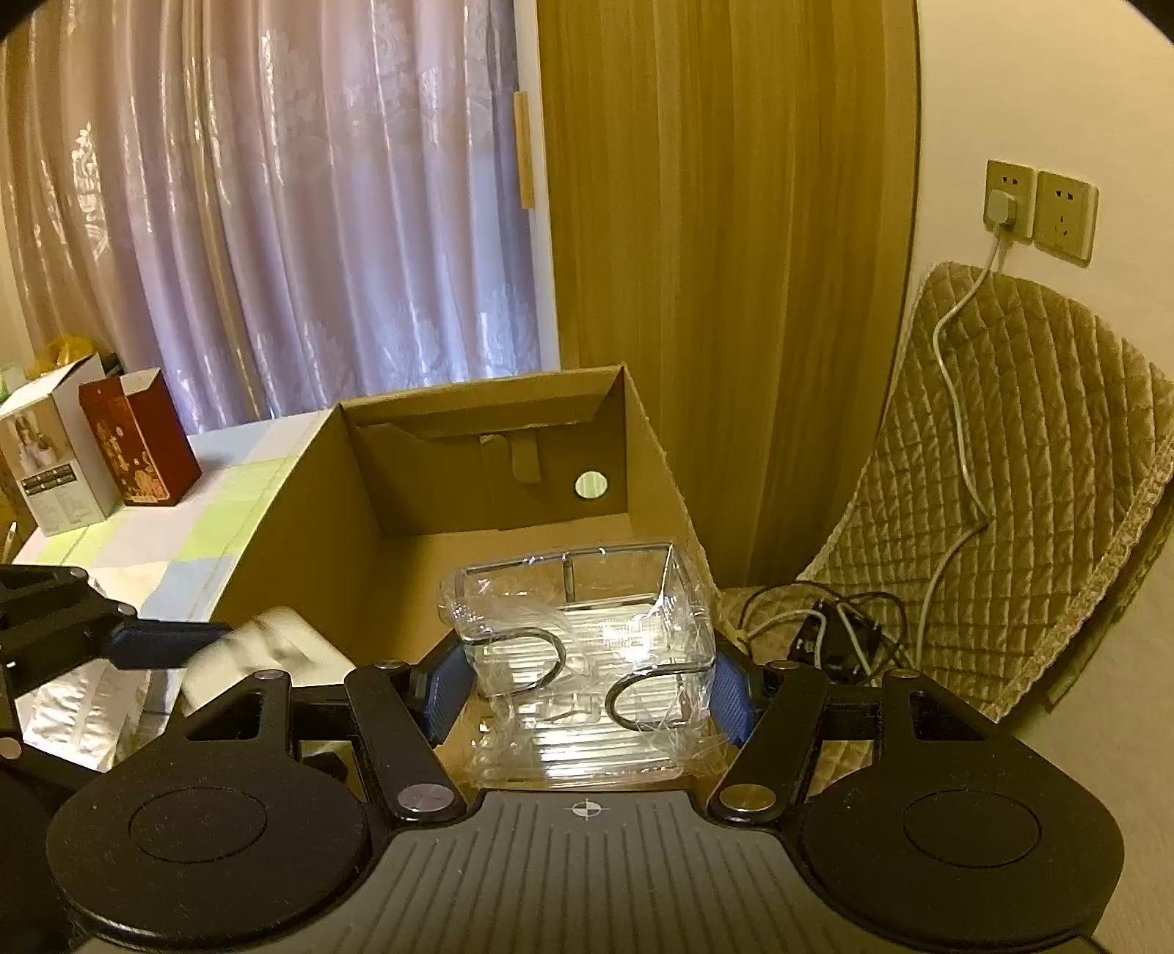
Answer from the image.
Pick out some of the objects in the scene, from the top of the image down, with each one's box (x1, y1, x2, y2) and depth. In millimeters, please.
1. wooden wardrobe panel: [539, 0, 917, 585]; 550 mm
2. white power cord: [914, 190, 1016, 670]; 409 mm
3. brown cardboard box: [214, 367, 715, 665]; 409 mm
4. brown cardboard box: [79, 368, 200, 506]; 425 mm
5. black power adapter: [787, 600, 883, 685]; 657 mm

